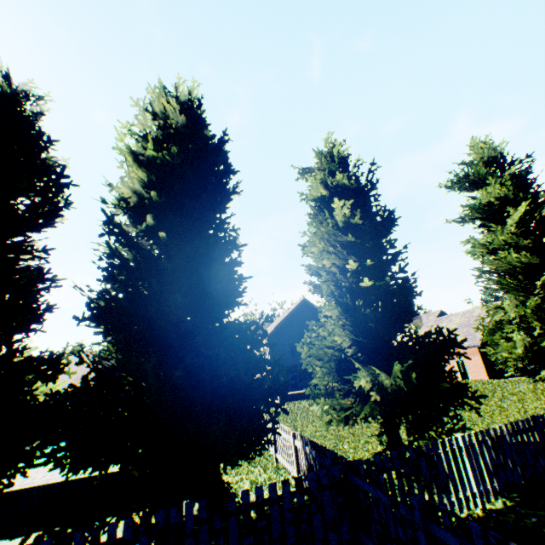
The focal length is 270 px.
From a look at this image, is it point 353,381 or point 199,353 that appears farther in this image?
point 353,381

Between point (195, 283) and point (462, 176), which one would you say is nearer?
point (195, 283)

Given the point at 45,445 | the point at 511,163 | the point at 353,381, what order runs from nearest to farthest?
the point at 45,445 < the point at 353,381 < the point at 511,163

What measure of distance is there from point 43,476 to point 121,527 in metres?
7.57

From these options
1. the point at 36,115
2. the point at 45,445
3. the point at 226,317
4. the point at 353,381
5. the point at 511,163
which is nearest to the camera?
the point at 45,445

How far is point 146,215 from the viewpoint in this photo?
6770mm

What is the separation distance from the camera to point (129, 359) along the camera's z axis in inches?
237

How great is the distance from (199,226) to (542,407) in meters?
17.8

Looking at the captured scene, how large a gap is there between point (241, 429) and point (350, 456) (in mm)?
5695

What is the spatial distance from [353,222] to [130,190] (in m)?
6.85

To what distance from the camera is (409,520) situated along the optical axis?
346 centimetres

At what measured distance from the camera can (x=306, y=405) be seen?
23125mm

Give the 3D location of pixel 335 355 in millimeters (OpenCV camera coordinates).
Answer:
(2114, 2766, 9078)

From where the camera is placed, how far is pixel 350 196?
10305 mm

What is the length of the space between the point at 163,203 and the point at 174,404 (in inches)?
177

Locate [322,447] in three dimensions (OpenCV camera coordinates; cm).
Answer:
(109, 382, 595)

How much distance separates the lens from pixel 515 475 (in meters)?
5.87

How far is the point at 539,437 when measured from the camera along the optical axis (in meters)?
6.43

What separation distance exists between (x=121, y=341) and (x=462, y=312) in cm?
4031

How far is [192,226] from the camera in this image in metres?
7.30

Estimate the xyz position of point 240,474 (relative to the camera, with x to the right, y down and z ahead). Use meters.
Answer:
(-1.04, 6.58, 8.86)

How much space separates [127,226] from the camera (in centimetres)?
752

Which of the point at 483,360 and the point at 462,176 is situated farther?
the point at 483,360
